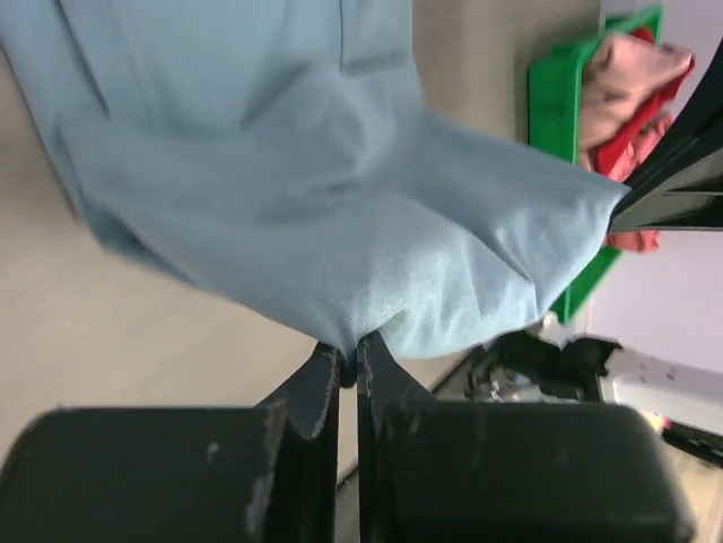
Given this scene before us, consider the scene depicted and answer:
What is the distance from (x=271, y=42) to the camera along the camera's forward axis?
0.27 metres

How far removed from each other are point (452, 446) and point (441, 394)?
0.55 meters

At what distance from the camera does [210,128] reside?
26.3 centimetres

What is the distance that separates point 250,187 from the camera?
0.25 metres

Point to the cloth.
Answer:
(339, 214)

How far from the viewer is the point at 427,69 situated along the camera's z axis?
1.247 ft

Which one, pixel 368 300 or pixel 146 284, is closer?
pixel 368 300

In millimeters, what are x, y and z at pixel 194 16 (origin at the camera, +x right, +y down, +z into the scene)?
(-91, -139, 238)

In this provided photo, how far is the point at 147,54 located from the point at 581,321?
2.845ft

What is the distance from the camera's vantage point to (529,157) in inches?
10.87

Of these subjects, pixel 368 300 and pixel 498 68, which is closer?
pixel 368 300

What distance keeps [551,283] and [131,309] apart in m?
0.24

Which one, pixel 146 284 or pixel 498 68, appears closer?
pixel 146 284

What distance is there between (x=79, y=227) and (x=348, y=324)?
0.18m

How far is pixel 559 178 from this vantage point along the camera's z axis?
0.858 ft

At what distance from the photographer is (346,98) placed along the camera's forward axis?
0.30 meters

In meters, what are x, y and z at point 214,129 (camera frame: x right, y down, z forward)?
(-0.089, -0.086, 0.264)

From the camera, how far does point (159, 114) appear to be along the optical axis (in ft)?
0.79
